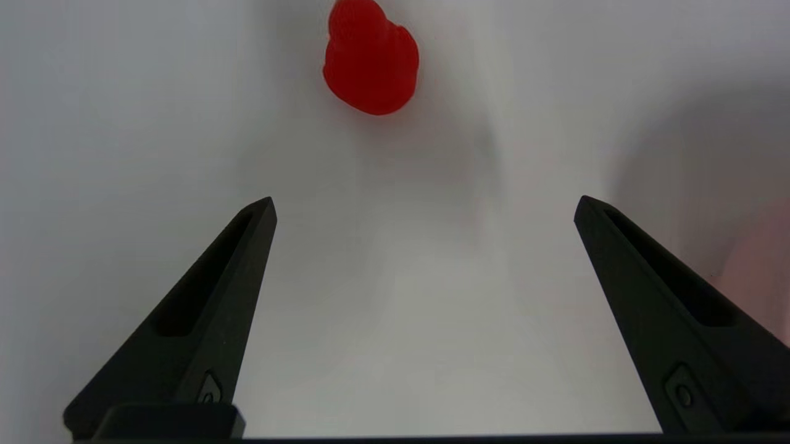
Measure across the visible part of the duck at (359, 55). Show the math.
Actual span ≈ 4.5 cm
Edge pixels: (325, 52), (419, 63)
Apparent span = sqrt((419 - 325)^2 + (63 - 52)^2) = 95 px
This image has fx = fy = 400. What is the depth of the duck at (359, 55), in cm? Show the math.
Depth = focal length * actual span / apparent span = 400 * 4.5 / 95 = 18.9 cm
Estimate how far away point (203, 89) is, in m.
0.213
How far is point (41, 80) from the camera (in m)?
0.215
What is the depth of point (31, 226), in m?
0.210
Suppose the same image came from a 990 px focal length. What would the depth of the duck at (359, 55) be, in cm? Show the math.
Depth = focal length * actual span / apparent span = 990 * 4.5 / 95 = 46.9 cm
